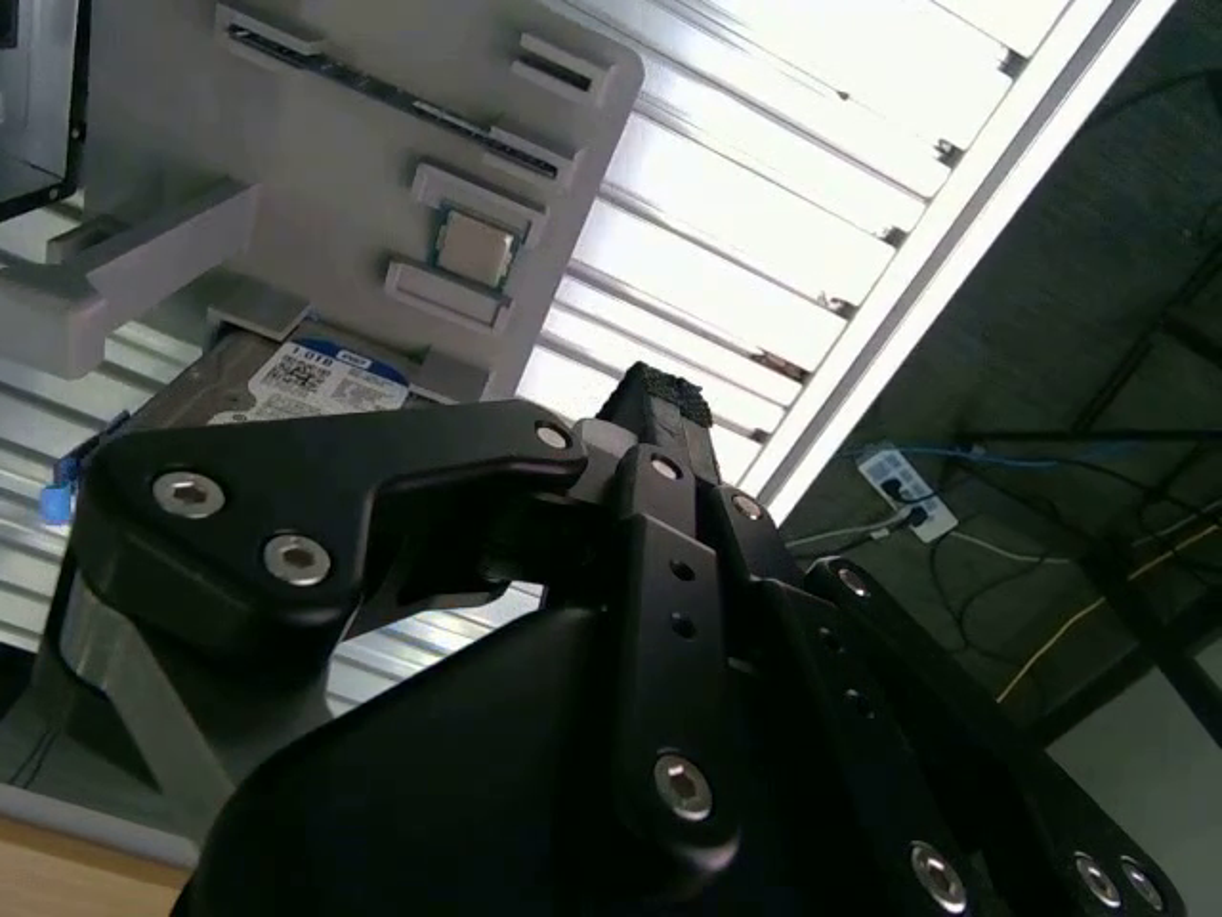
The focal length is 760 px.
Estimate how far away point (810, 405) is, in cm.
39.6
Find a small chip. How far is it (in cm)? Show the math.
Position in the image: (472, 249)
Edges: (437, 235), (510, 263)
Size in pixels = sqrt((510 - 437)^2 + (263 - 235)^2) = 78 px
Physical size: about 3.5 cm
Depth = focal length * physical size / size in pixels = 760 * 3.5 / 78 = 34.1 cm
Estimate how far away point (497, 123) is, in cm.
32.0
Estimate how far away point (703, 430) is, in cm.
15.7
